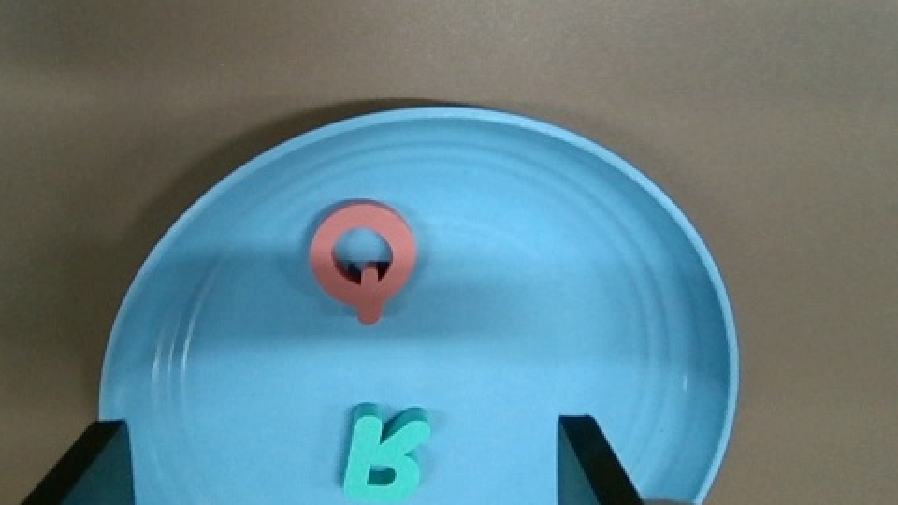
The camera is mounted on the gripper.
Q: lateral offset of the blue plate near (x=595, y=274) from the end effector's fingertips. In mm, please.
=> Something like 77 millimetres to the right.
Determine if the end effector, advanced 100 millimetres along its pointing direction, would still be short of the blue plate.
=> No.
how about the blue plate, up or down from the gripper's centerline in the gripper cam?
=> In the picture, up.
